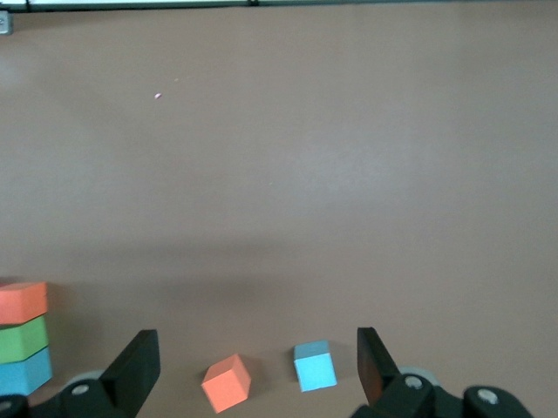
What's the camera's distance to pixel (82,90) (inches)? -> 24.8 in
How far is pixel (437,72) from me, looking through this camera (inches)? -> 24.0 in
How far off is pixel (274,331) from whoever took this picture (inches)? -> 25.0 in
